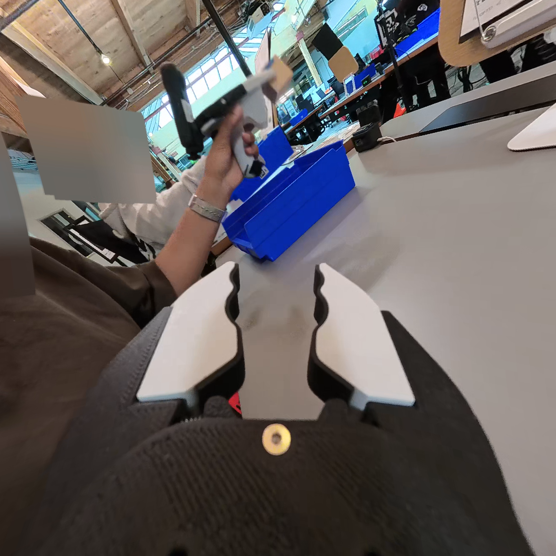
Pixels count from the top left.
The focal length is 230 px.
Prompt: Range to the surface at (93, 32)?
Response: 3.529 m

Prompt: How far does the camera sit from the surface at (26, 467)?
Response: 0.164 m

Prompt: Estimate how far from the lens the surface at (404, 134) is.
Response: 0.599 m

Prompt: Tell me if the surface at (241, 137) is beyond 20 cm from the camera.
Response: yes

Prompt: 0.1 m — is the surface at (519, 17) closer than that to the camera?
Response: no

